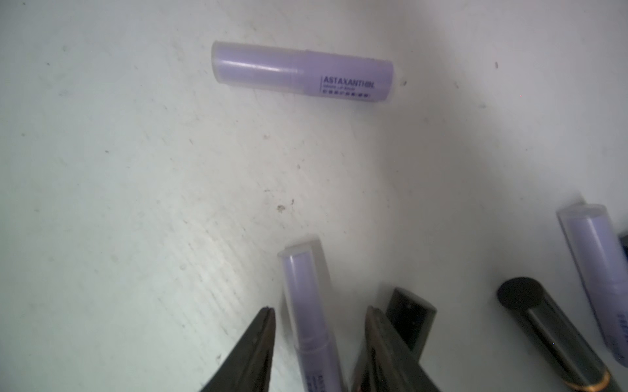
the point at (x=256, y=291) camera range: 11 cm.
measured depth of the square black tube at (x=413, y=315): 10 cm.
the lilac lipstick at (x=309, y=305) depth (from camera): 10 cm.
